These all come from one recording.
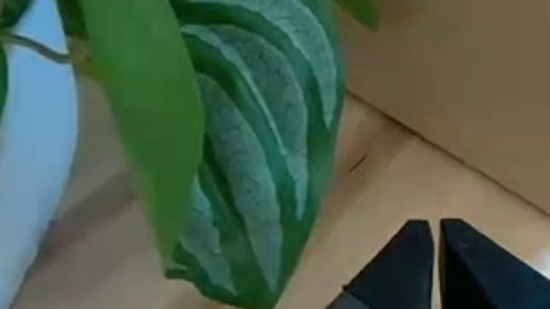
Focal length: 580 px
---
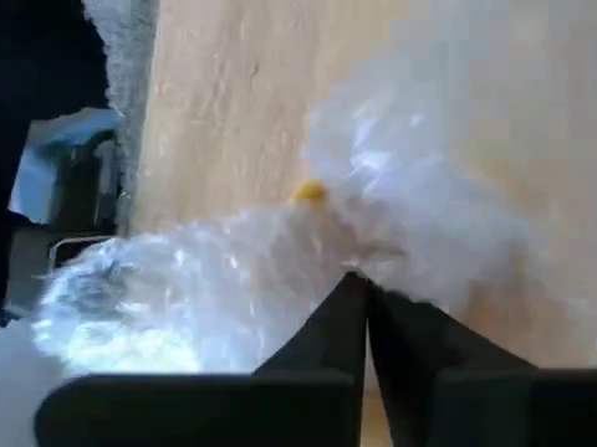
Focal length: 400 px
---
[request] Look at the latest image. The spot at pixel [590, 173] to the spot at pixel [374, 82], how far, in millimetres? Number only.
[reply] 108
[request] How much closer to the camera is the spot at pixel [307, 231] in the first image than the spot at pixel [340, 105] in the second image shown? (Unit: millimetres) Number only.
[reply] 82
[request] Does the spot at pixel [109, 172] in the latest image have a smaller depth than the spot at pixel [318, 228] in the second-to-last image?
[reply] No
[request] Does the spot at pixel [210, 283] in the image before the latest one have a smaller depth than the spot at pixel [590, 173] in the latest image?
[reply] Yes
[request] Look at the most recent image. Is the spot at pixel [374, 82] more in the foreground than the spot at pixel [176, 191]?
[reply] Yes
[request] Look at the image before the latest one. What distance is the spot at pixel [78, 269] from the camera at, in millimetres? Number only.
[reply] 168
